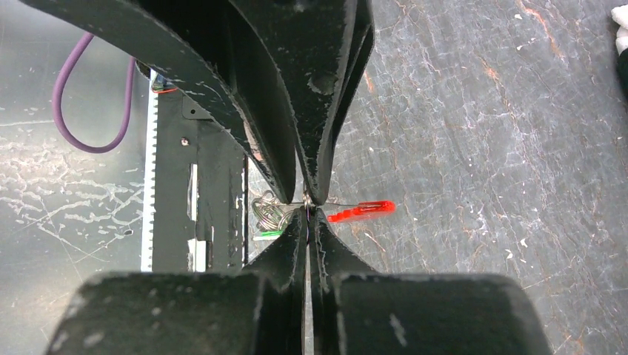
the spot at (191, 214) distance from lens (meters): 0.400
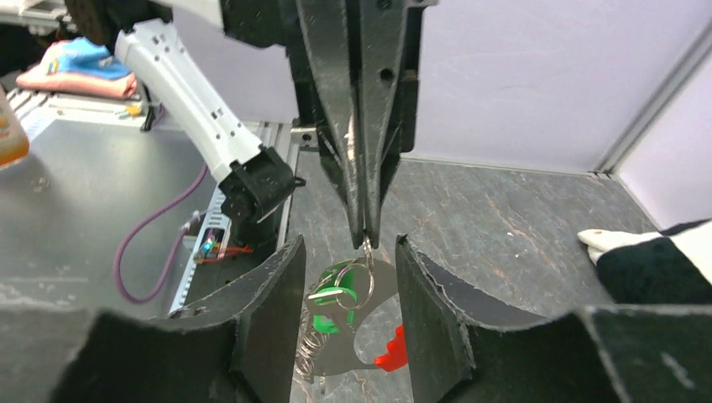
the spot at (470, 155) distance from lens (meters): 0.846
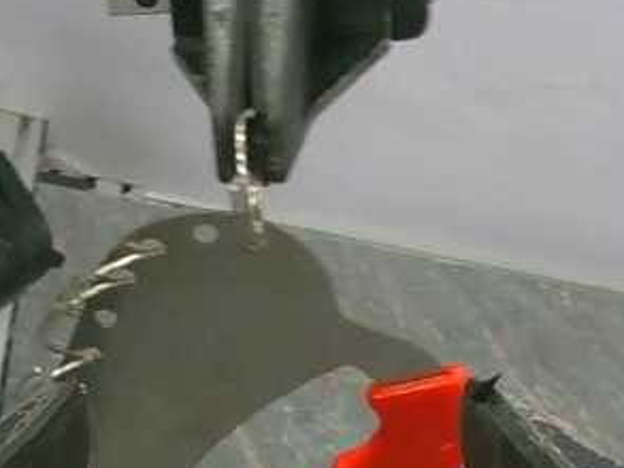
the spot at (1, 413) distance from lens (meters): 0.524
